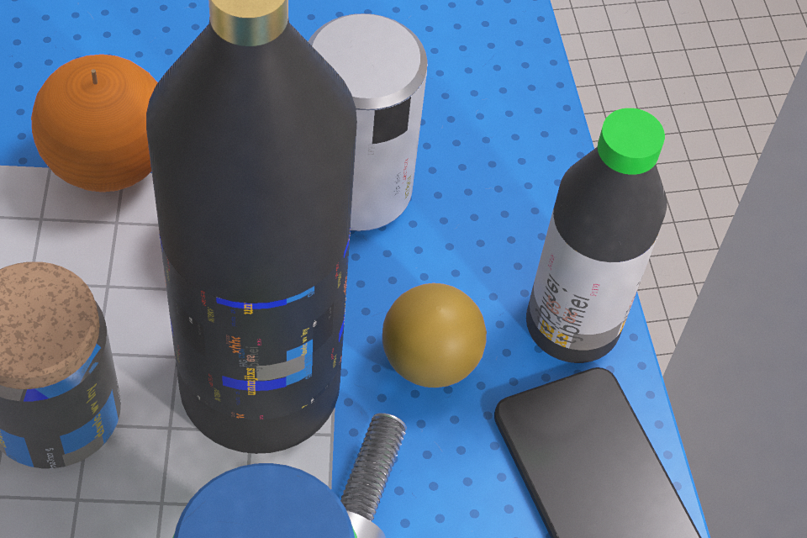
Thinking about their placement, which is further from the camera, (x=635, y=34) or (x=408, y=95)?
(x=635, y=34)

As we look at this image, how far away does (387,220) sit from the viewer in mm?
879

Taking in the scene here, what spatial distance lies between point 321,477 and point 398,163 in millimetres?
177

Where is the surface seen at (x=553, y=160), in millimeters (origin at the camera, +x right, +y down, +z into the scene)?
(92, -66, 922)

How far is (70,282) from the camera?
2.407 ft

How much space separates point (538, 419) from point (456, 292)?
8.3cm

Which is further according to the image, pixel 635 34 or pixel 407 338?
pixel 635 34

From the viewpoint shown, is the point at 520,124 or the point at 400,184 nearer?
the point at 400,184

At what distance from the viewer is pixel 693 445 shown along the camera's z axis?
1642 millimetres

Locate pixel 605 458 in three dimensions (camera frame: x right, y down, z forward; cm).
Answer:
(10.8, 10.2, 80.7)

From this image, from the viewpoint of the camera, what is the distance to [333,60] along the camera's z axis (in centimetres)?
79.4

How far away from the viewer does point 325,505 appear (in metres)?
0.65

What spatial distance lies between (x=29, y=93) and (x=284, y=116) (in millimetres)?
381

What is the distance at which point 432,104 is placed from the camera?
94.0 centimetres

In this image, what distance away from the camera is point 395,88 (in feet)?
2.58

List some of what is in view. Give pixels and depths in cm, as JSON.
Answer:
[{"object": "jar", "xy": [53, 367], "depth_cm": 70.9}]

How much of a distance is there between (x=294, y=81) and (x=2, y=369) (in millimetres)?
221

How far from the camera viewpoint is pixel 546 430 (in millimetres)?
813
